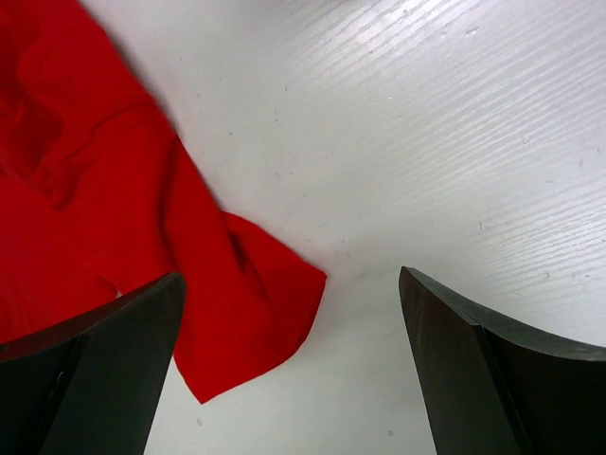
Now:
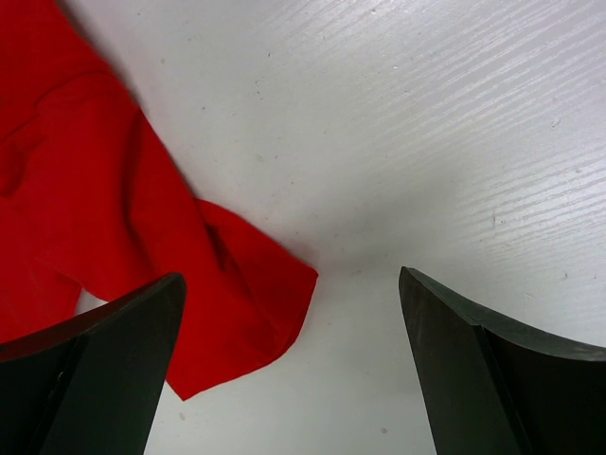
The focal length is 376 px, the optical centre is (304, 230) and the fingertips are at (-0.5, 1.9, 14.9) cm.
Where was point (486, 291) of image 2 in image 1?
[477, 290]
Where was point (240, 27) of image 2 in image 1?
[262, 68]
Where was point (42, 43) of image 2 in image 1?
[101, 81]
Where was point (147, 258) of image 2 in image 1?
[176, 264]
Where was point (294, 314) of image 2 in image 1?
[304, 313]
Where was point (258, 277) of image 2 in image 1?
[274, 279]
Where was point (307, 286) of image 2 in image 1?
[317, 288]
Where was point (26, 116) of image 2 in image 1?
[82, 141]
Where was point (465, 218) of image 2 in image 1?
[455, 224]
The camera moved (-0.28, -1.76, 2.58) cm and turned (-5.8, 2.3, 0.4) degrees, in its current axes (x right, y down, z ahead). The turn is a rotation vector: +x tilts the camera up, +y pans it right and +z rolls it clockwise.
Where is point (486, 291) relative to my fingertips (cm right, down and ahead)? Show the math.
In image 1: (477, 290)
Lens distortion: small
Without the rotation = (477, 290) rotated by (5.8, -2.3, -0.4) degrees = (458, 250)
Parallax in y = 250 - 291 = -41 px
Pixels from centre = 250 - 230 = 20 px
Depth = (focal length * move down - pixels from centre * move ahead) / parallax = (376 * (-1.76) - 20 * 2.58) / (-41) = (-661.76 - 51.6) / (-41) = -713.36 / (-41) = 17.4 cm
Right of the camera = (x - centre x) * depth / focal length = (486 - 304) * 17.4 / 376 = 8.4 cm
Down from the camera = (y - centre y) * depth / focal length = (291 - 230) * 17.4 / 376 = 2.8 cm
Offset = (right, down, depth) - fingertips = (8.4, 2.8, 17.4) - (-0.5, 1.9, 14.9) = (8.9, 0.9, 2.5) cm
Would the fingertips close on that exact spot? no
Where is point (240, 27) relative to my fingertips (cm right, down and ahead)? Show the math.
In image 1: (262, 68)
Lens distortion: small
Without the rotation = (262, 68) rotated by (5.8, -2.3, -0.4) degrees = (243, 20)
Parallax in y = 20 - 27 = -7 px, too small to triangulate
Depth by eye ≈ 16.1 cm
Right of the camera = (x - centre x) * depth / focal length = (240 - 304) * 16.1 / 376 = -2.7 cm
Down from the camera = (y - centre y) * depth / focal length = (27 - 230) * 16.1 / 376 = -8.7 cm
Offset = (right, down, depth) - fingertips = (-2.7, -8.7, 16.1) - (-0.5, 1.9, 14.9) = (-2.2, -10.6, 1.2) cm
Would the fingertips close on that exact spot? no
